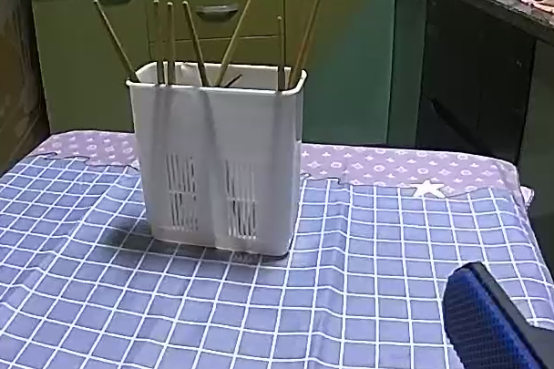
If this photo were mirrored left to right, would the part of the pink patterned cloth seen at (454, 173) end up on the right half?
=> No
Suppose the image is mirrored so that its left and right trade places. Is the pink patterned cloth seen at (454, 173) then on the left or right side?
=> Left
